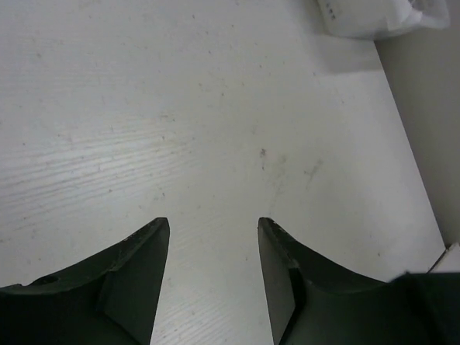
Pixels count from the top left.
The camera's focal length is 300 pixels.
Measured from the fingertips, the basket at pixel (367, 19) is 0.42 meters away.
